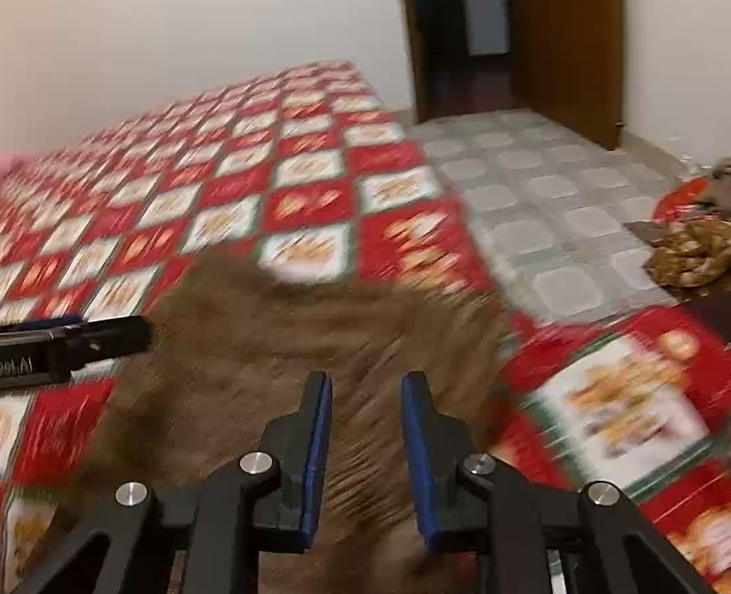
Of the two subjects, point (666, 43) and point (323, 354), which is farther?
point (666, 43)

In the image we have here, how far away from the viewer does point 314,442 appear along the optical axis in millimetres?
85

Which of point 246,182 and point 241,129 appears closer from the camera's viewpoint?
point 246,182

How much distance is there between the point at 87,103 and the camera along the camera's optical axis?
1.76 meters

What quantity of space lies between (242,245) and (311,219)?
72mm

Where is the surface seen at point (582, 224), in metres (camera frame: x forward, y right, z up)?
(1.299, 0.765, 0.249)

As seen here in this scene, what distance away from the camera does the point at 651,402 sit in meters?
0.16

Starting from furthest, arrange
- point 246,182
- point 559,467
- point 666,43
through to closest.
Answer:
point 666,43, point 246,182, point 559,467

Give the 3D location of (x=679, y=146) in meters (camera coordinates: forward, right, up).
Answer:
(1.352, 1.406, 0.645)

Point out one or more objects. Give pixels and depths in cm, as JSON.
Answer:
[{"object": "garment", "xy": [251, 352], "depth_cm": 22.4}, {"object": "tiled floor", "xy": [547, 191], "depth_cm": 150.3}]

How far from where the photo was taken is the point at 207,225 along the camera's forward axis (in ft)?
1.41

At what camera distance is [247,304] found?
248 mm

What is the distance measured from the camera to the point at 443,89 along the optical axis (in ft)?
7.80

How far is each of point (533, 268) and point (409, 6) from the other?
168.4 cm

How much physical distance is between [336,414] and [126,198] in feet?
1.83

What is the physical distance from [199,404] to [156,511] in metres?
0.14

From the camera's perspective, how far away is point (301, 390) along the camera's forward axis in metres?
0.20

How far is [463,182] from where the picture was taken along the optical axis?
164.5 centimetres
